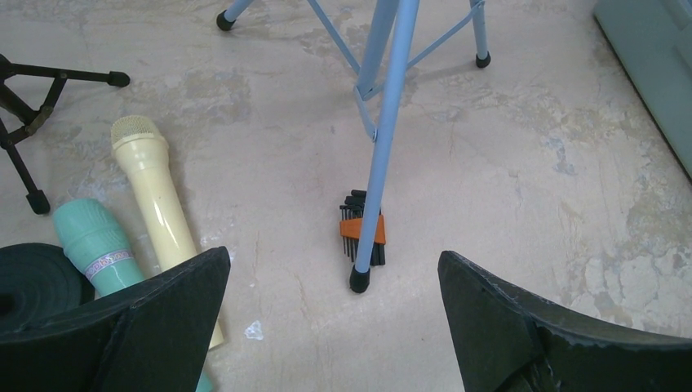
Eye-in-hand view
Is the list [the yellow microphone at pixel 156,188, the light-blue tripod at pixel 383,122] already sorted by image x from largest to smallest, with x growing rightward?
No

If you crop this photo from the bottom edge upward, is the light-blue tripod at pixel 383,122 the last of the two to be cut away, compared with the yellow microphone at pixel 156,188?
Yes

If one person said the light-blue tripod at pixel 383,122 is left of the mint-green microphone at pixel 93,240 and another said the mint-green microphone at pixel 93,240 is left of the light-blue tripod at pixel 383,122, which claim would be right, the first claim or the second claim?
The second claim

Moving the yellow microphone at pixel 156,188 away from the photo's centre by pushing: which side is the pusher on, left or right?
Right

